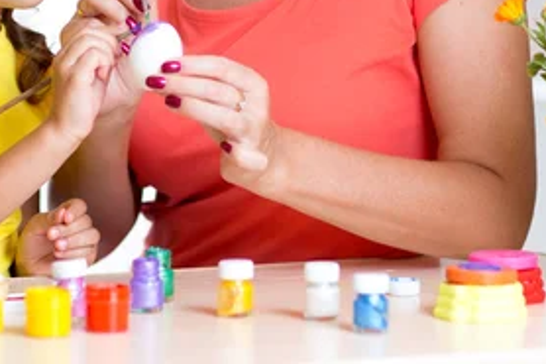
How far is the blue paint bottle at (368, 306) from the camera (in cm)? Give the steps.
Edges: (371, 272), (370, 332)
Real span ≈ 4.8 cm
Apparent span = √((371 - 370)² + (332 - 272)²) = 60 px
Focal length ≈ 2810 px
Depth = focal length × real span / apparent span = 2810 × 4.8 / 60 = 224.8 cm
